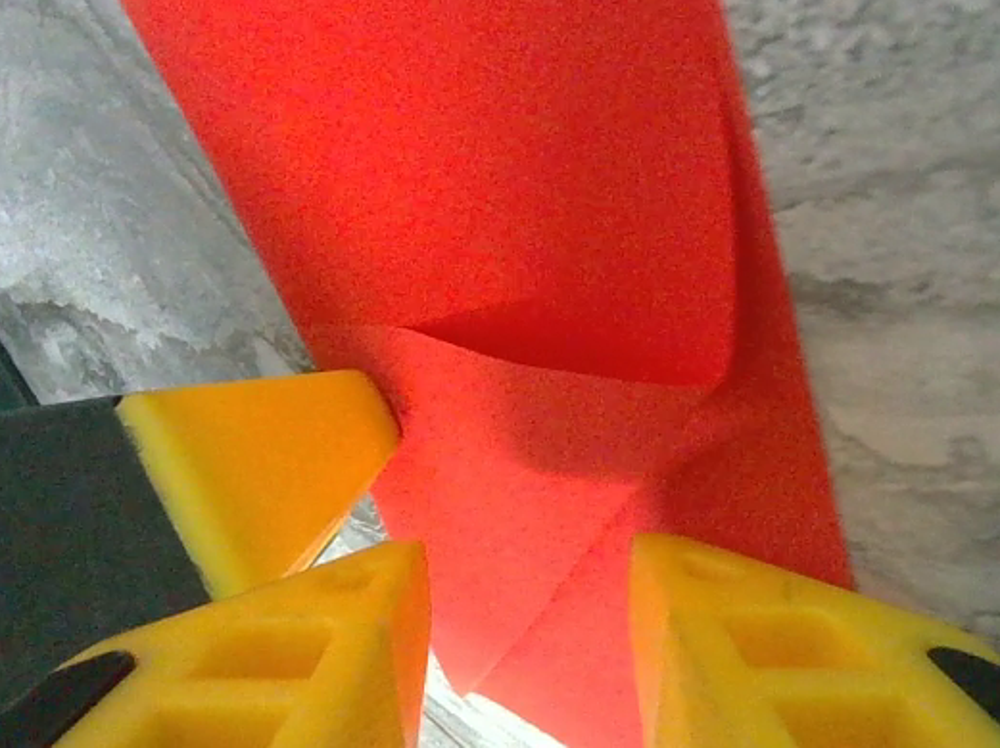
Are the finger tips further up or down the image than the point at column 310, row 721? up
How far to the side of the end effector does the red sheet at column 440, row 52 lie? left: 1.0cm
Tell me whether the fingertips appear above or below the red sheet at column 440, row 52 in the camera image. below
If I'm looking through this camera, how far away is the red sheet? 8.4cm
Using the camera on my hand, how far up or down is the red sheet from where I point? up: 6.0cm
